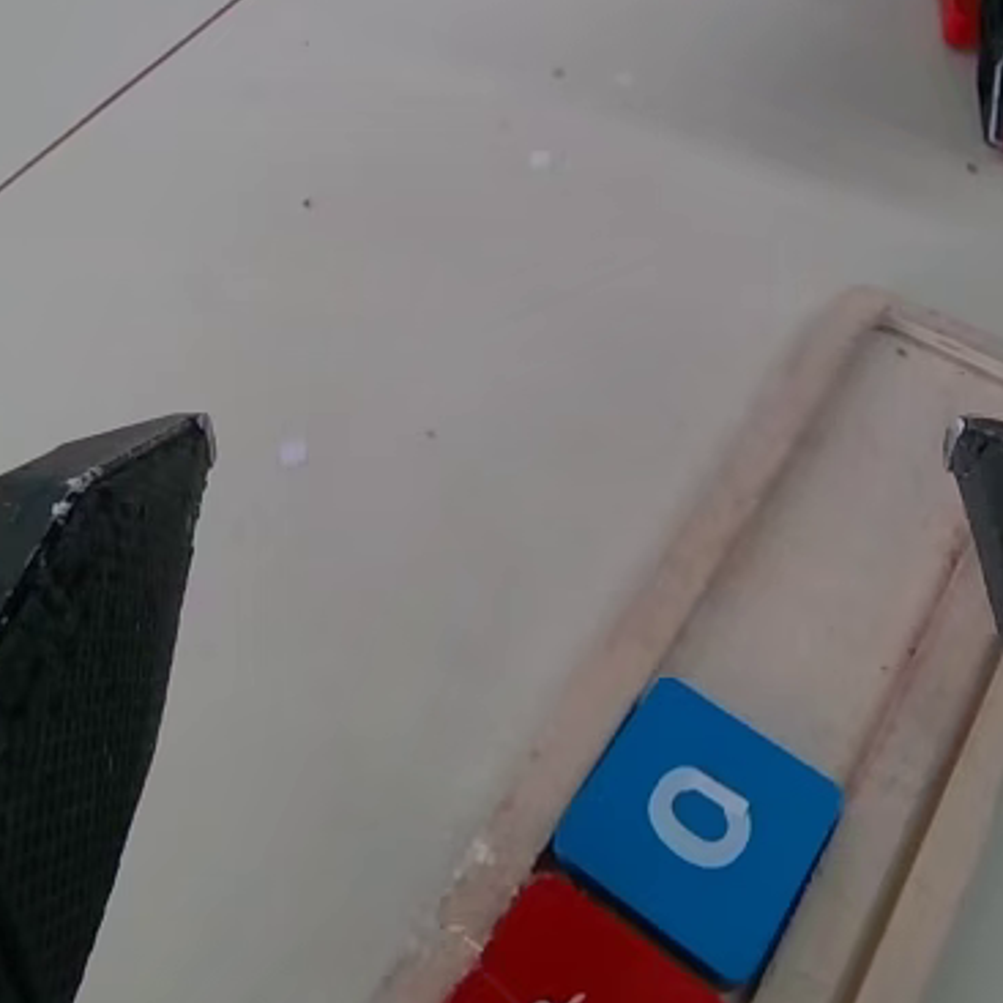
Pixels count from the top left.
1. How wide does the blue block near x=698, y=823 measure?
3.1 centimetres
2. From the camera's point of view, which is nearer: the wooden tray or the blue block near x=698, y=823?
the blue block
